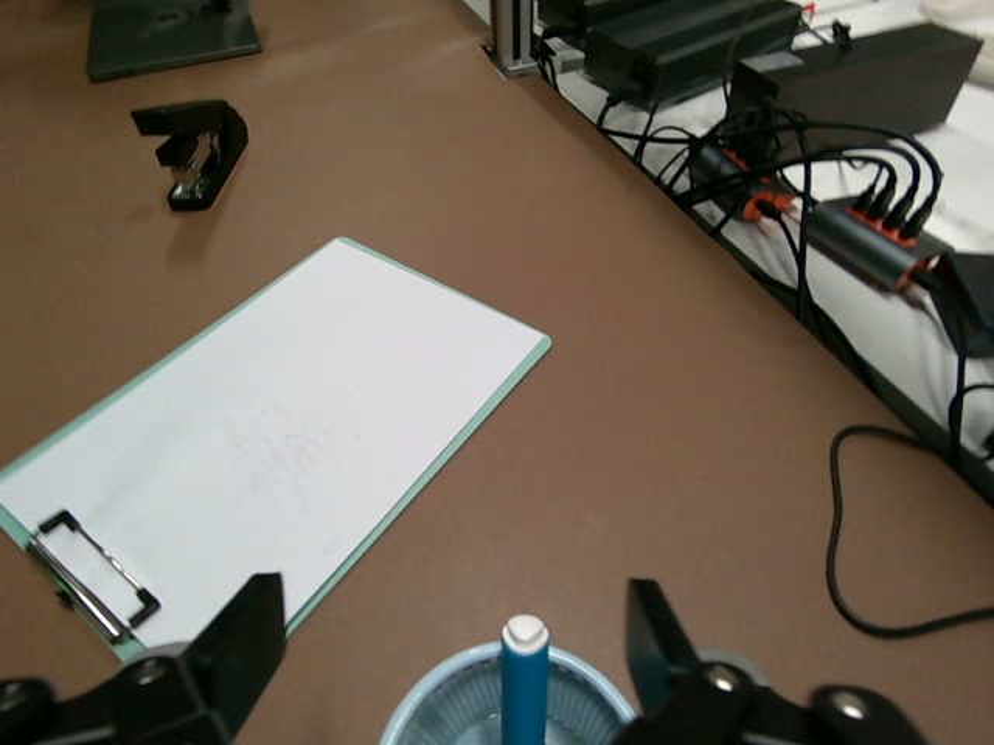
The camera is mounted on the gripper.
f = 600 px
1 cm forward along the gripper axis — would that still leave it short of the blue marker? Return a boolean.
True
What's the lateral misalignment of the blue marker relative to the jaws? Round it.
Right by 2 cm
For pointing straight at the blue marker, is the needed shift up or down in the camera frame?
Down
